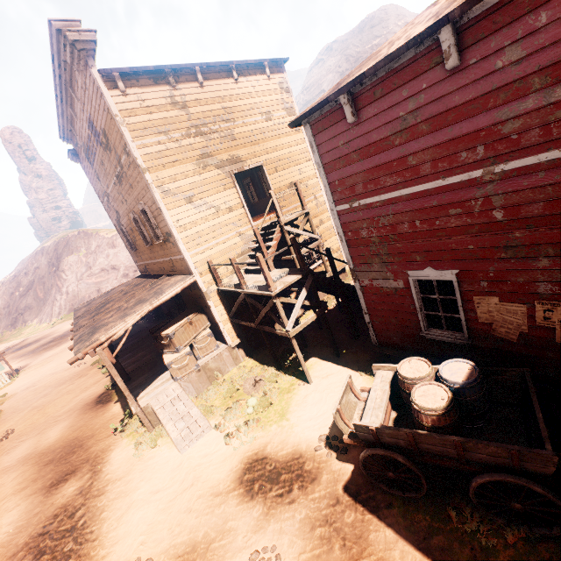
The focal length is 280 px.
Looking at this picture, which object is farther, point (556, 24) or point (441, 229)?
point (441, 229)

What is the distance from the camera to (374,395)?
18.5ft

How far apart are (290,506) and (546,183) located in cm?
721

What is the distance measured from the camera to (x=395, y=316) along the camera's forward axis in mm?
6934

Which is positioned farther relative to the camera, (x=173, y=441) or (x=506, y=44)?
(x=173, y=441)

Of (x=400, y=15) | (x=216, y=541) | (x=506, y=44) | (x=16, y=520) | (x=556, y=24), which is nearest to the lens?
(x=556, y=24)

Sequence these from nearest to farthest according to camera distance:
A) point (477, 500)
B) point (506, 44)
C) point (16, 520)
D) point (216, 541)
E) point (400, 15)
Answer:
1. point (506, 44)
2. point (477, 500)
3. point (216, 541)
4. point (16, 520)
5. point (400, 15)

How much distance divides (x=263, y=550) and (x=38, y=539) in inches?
264

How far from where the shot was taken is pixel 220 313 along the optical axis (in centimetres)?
1127

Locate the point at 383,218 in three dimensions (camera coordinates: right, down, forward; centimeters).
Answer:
(219, -131, 595)

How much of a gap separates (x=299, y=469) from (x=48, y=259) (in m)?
71.8

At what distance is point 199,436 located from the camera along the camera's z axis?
8.66 meters

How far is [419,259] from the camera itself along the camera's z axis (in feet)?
18.9

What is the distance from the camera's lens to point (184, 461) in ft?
26.2

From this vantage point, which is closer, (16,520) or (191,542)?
(191,542)

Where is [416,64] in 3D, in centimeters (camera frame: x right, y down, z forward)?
(210, -332, 432)

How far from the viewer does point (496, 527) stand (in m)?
4.37

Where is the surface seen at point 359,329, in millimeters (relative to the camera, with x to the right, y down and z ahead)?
(3084, 1892, 10906)

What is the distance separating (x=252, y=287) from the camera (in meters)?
9.20

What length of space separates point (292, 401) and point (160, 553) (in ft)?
14.7

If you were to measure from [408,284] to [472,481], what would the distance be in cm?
358

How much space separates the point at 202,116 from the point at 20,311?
2567 inches

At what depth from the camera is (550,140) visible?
3.66 metres
